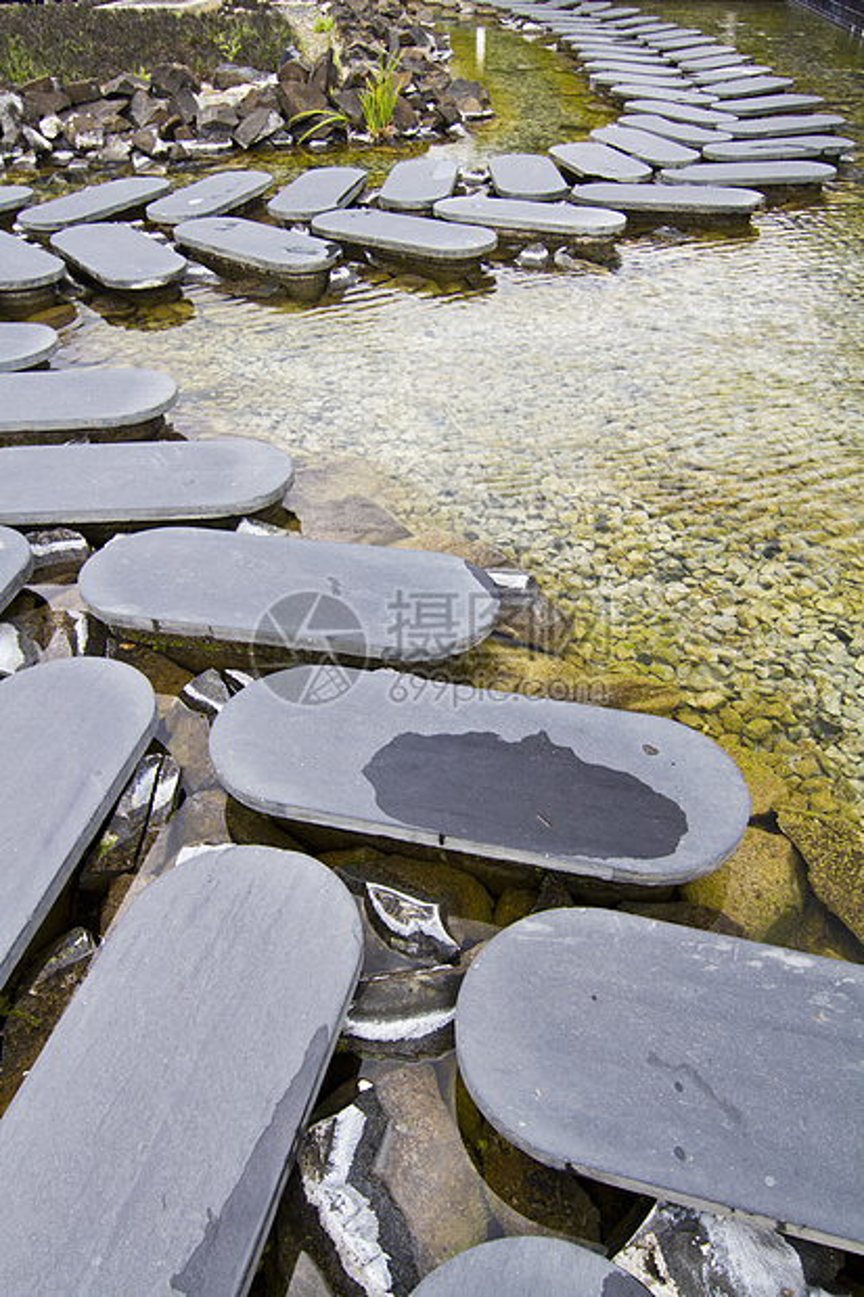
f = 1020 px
Looking at the rock at pixel (754, 885), how wide is it in metres? Return JSON. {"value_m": 0.20}
Give me the longest visible dimension of the oval stepping stone at pixel (482, 772). (in metres) Return JSON. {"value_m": 0.95}
Tell me how far into the scene the rock at pixel (754, 885) sits, measured from the camera. (in metres) Return JSON. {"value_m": 1.81}
